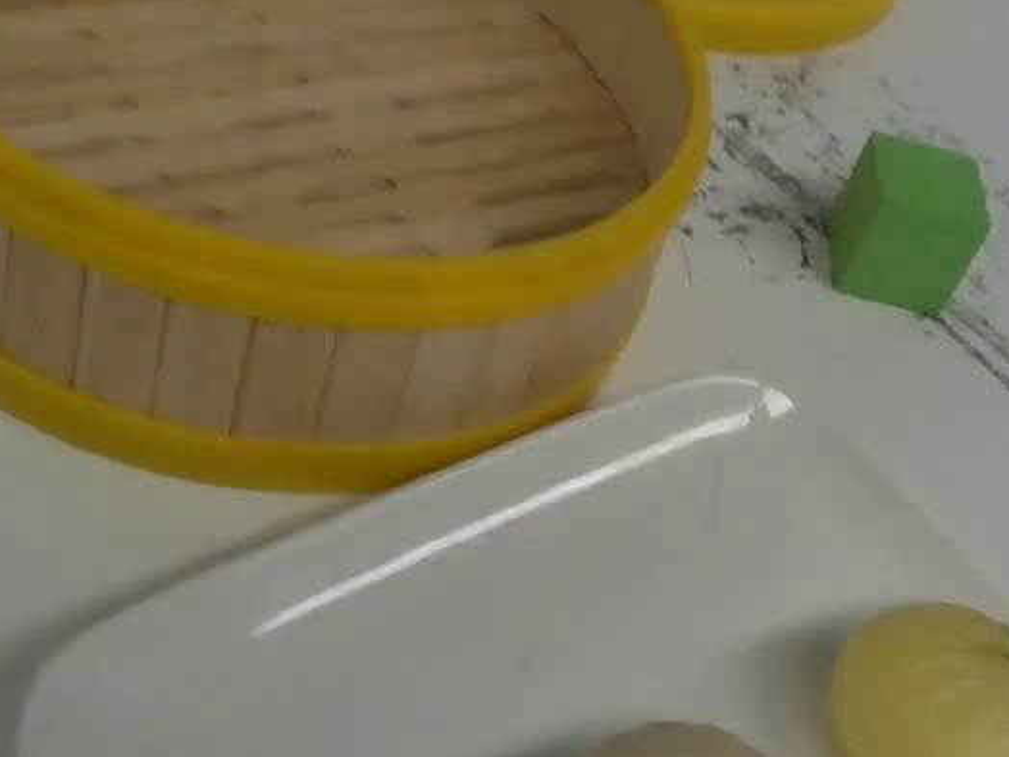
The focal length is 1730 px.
Sorting detections by x ascending, would the green cube at pixel x=913, y=224 come after or before an object sitting exactly at the image centre?
a. after
b. before
a.
If the photo were rotated a quarter turn clockwise, would the yellow bun at pixel x=956, y=715 end up nearer the top or bottom?
a. top
b. bottom
b.
